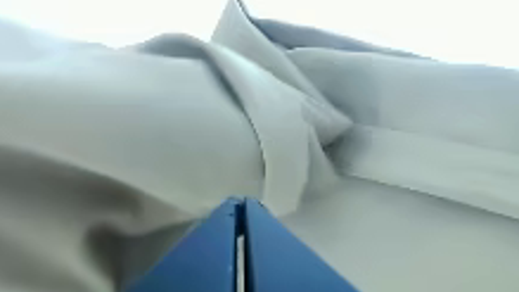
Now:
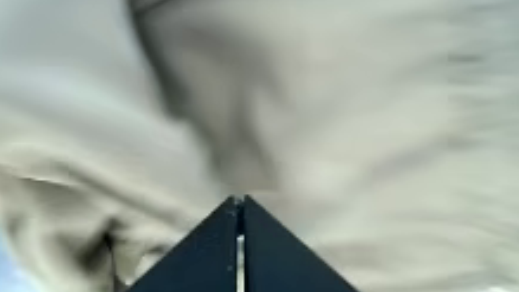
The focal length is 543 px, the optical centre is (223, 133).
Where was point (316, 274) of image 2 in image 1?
on the gripper
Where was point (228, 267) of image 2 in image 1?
on the gripper
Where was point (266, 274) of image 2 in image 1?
on the gripper
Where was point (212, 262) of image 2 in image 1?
on the gripper
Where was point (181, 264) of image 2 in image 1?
on the gripper
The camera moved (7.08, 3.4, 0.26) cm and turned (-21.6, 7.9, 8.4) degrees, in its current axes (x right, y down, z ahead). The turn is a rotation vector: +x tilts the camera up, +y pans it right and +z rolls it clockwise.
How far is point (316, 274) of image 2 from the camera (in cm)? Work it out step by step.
Same point in image 1: it moves with the camera, so can't triangulate
Estimated depth: about 11.3 cm
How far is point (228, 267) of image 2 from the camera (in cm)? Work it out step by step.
Same point in image 1: it moves with the camera, so can't triangulate
Estimated depth: about 12.1 cm
